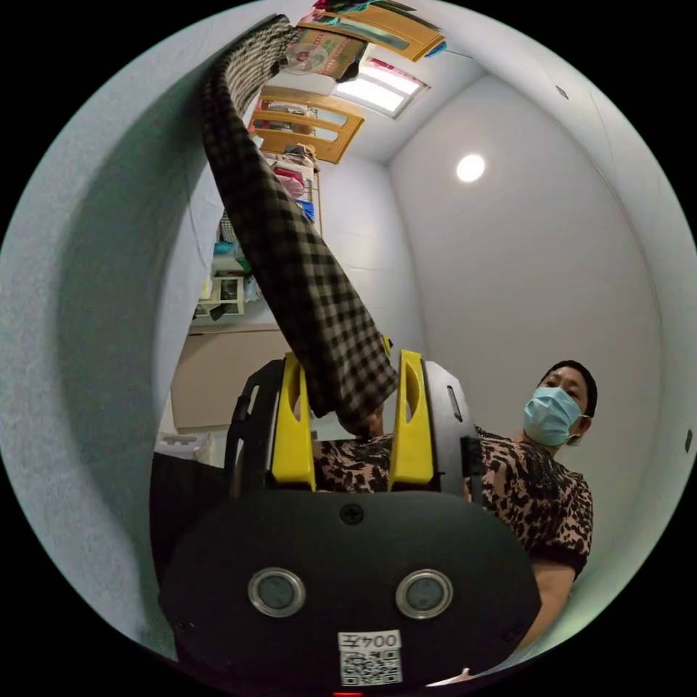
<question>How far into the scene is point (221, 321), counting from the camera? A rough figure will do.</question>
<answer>207 cm</answer>
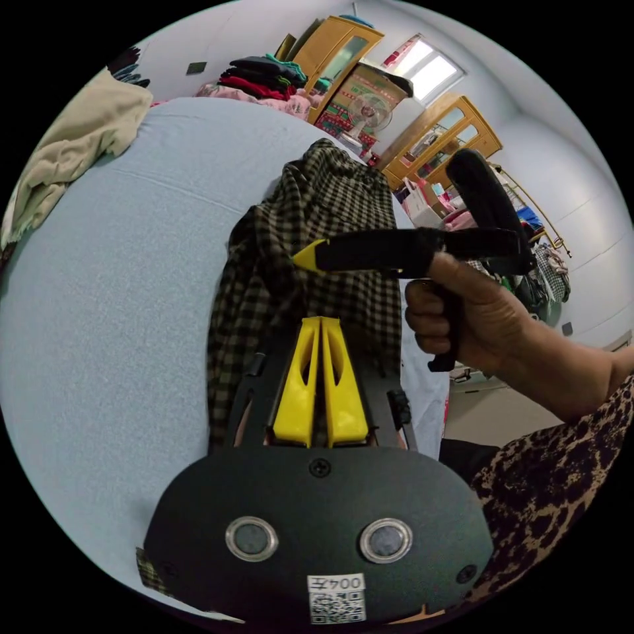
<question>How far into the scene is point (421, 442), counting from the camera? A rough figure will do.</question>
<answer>28 cm</answer>
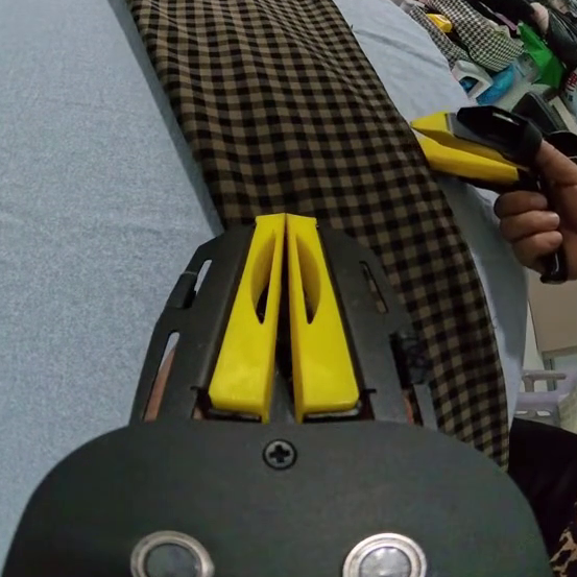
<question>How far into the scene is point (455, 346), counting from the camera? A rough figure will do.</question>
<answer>25 cm</answer>
